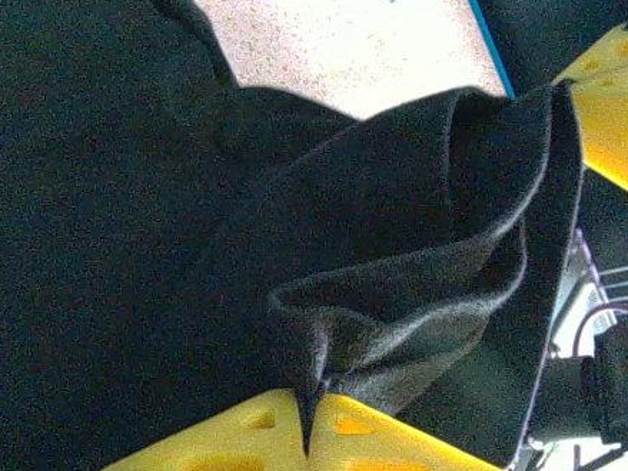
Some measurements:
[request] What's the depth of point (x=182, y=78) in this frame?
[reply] 22.8 cm
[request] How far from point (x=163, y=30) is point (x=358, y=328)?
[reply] 18.6 cm
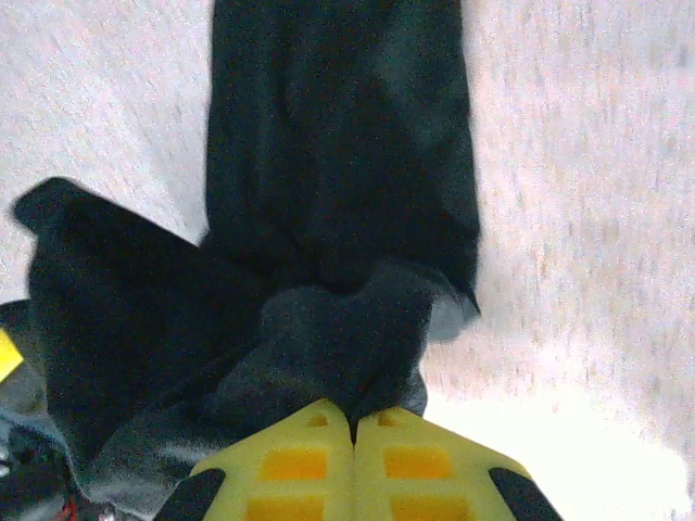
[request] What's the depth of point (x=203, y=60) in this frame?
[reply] 31.4 cm
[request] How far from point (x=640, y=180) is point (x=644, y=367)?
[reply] 8.6 cm
